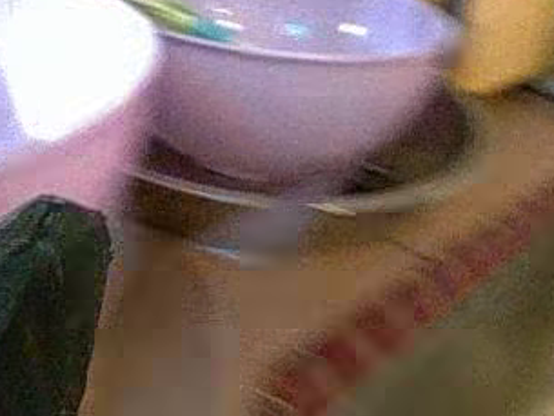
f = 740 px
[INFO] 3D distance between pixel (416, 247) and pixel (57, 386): 8 inches
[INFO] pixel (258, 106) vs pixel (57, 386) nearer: pixel (57, 386)
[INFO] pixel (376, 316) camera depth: 9 inches
